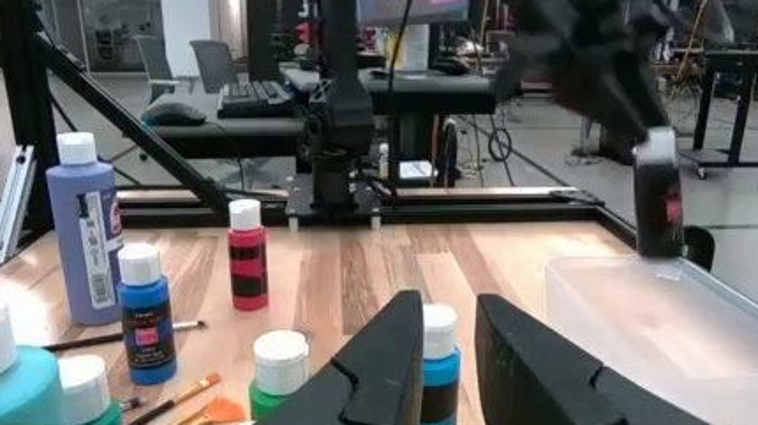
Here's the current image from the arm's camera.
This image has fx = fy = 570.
the small blue paint bottle at pixel <441, 353> vertical offset from gripper line, end-effector frame - 0.13 m down
jaw tips to the small blue paint bottle at pixel <441, 353> forward along the gripper's pointing direction - 0.17 m
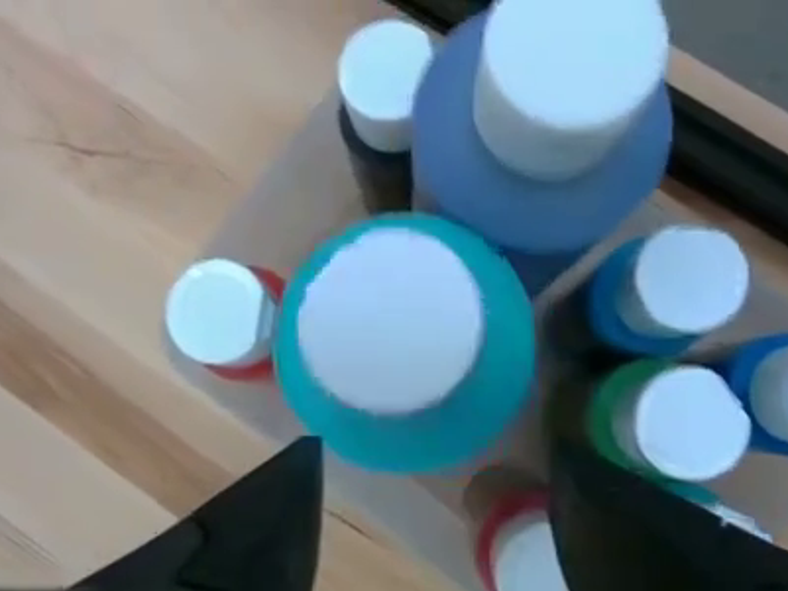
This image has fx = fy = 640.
the white cap at pixel <570, 65> vertical offset from gripper line, end-effector frame - 0.06 m up
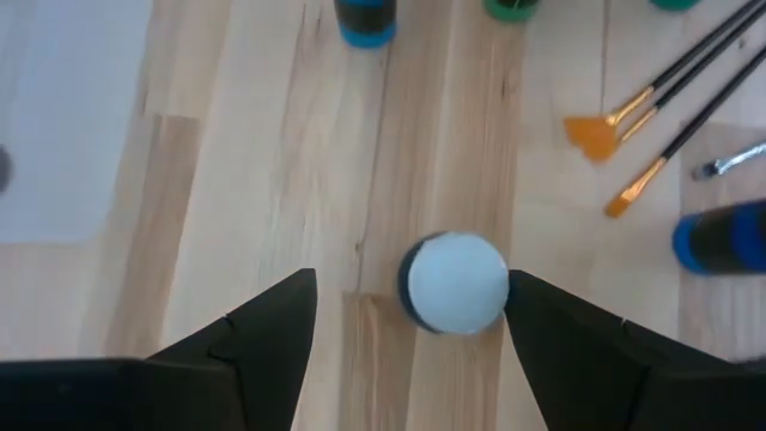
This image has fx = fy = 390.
the small blue bottle at pixel <357, 23> vertical offset from gripper line, end-effector frame - 0.08 m up
